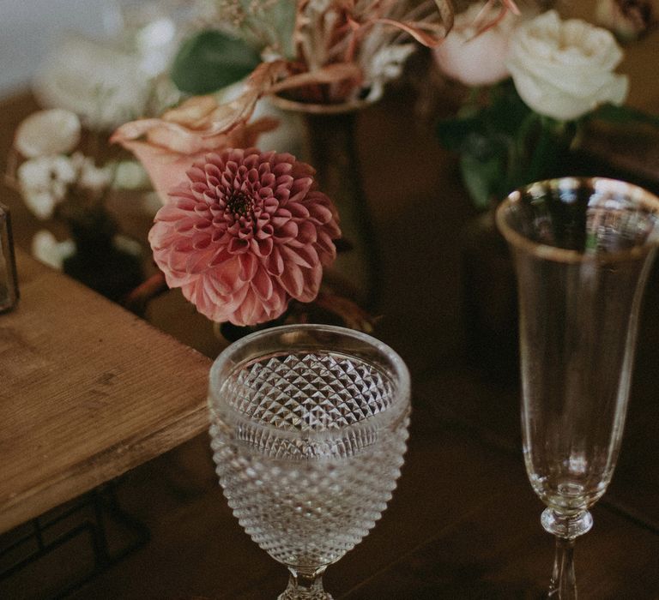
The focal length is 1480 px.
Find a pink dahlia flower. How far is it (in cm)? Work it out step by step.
Position in the image: (246, 236)
Edges: (159, 265), (332, 205)
Apparent size = √((332 - 159)² + (265 - 205)²) = 183 px
True size ≈ 9.5 cm
Depth = focal length × true size / apparent size = 1480 × 9.5 / 183 = 76.8 cm
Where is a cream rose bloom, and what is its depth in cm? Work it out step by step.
Position in the image: (565, 66)
Edges: (510, 45), (626, 91)
Apparent size = √((626 - 510)² + (91 - 45)²) = 125 px
True size ≈ 7.7 cm
Depth = focal length × true size / apparent size = 1480 × 7.7 / 125 = 91.2 cm
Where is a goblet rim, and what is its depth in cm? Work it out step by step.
Position in the image: (324, 434)
Edges: (209, 375), (408, 391)
Apparent size = √((408 - 209)² + (391 - 375)²) = 200 px
True size ≈ 9.5 cm
Depth = focal length × true size / apparent size = 1480 × 9.5 / 200 = 70.3 cm
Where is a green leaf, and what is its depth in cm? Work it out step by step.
Position in the image: (212, 63)
Edges: (171, 73), (256, 51)
Apparent size = √((256 - 171)² + (73 - 51)²) = 88 px
True size ≈ 5.6 cm
Depth = focal length × true size / apparent size = 1480 × 5.6 / 88 = 94.2 cm
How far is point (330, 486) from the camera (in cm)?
70.0
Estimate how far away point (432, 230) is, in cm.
118.3
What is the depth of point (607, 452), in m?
0.726
